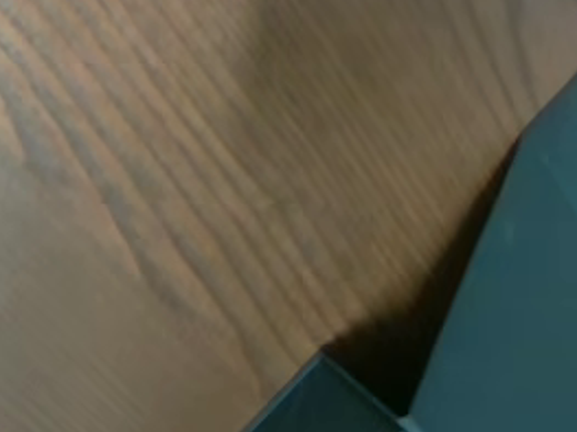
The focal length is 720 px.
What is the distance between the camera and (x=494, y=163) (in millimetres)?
392

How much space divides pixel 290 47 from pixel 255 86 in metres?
0.025

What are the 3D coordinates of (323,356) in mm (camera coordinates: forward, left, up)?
(376, -19, -73)

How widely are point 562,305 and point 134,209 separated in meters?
0.238

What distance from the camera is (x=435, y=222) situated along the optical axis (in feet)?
1.263

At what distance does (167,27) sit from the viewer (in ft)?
1.016

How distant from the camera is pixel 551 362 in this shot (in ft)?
1.238

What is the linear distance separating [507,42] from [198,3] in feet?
0.563

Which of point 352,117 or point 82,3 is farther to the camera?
point 352,117

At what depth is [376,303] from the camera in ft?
1.254

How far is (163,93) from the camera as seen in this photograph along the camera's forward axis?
31.5cm

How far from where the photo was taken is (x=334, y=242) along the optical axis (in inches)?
14.35

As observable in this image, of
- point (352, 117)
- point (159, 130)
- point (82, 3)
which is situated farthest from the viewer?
point (352, 117)

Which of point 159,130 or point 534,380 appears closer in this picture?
point 159,130

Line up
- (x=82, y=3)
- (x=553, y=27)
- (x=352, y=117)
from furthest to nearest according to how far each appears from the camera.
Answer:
(x=553, y=27), (x=352, y=117), (x=82, y=3)

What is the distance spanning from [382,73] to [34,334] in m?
0.204

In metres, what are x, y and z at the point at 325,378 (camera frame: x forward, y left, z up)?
(0.362, -0.019, -0.081)

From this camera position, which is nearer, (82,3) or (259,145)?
(82,3)

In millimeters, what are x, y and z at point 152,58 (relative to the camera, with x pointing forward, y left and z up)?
(310, 59, 69)

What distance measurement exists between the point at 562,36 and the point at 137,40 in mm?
236

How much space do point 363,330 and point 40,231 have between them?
0.565 ft

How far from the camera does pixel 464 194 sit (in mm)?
388

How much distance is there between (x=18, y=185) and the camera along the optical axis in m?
0.302
